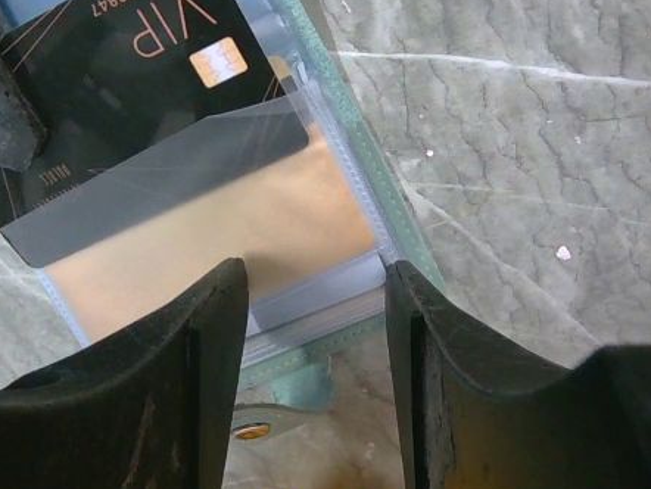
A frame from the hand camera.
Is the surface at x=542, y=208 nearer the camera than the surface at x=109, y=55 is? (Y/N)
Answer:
N
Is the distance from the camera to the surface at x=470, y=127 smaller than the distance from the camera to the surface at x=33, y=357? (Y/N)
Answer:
Y
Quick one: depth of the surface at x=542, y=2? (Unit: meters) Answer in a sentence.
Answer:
The camera is separated from the surface at x=542, y=2 by 0.140 m.
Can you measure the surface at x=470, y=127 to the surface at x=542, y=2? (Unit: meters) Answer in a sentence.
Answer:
The vector from the surface at x=470, y=127 to the surface at x=542, y=2 has a length of 0.036 m.
